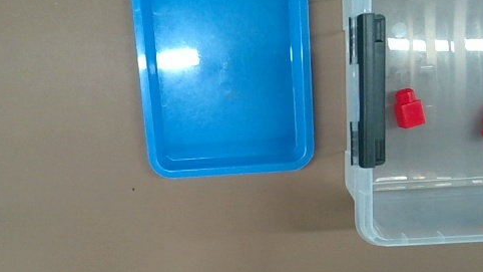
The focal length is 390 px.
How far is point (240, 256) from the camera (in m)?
0.680
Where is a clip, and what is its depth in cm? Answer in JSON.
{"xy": [368, 88], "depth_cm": 45.0}
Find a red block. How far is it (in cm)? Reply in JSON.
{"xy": [409, 108], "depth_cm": 58.7}
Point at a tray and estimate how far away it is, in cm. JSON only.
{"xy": [220, 63], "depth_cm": 62.3}
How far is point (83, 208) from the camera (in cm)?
67.8
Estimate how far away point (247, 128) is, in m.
0.640
